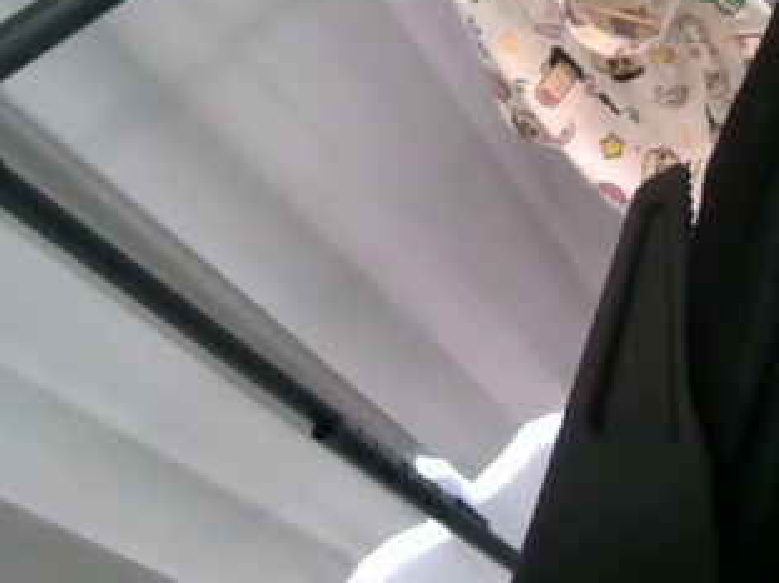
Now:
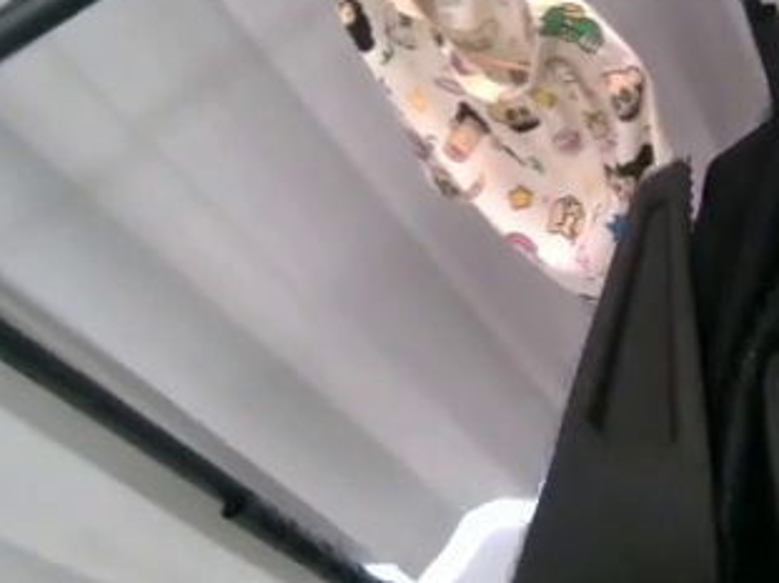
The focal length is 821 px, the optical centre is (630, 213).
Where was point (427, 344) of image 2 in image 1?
[497, 260]
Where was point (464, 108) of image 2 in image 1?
[558, 52]
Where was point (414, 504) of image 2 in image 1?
[477, 410]
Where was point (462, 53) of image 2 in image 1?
[572, 0]
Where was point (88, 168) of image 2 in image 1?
[182, 72]
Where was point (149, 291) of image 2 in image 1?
[236, 194]
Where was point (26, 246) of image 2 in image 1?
[122, 145]
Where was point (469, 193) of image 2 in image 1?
[557, 139]
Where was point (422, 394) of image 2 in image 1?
[489, 307]
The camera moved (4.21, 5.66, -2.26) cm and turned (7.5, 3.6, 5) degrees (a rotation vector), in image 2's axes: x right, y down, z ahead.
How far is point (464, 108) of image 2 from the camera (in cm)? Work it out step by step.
In image 1: (558, 52)
Lens distortion: small
With the camera's turn undone = (558, 52) rotated by (-7.5, -3.6, -5) degrees = (498, 170)
Parallax in y = 170 - 108 = 62 px
Pixels from centre = 170 - 213 = -43 px
Depth = (focal length * move down - pixels from centre * move ahead) / parallax = (821 * 5.66 - (-43) * (-2.26)) / 62 = (4646.86 - 97.18) / 62 = 4549.68 / 62 = 73.4 cm
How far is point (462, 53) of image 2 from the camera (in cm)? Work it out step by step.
In image 1: (572, 0)
Lens distortion: small
With the camera's turn undone = (572, 0) rotated by (-7.5, -3.6, -5) degrees = (508, 118)
Parallax in y = 118 - 53 = 65 px
Pixels from centre = 118 - 213 = -95 px
Depth = (focal length * move down - pixels from centre * move ahead) / parallax = (821 * 5.66 - (-95) * (-2.26)) / 65 = (4646.86 - 214.7) / 65 = 4432.16 / 65 = 68.2 cm
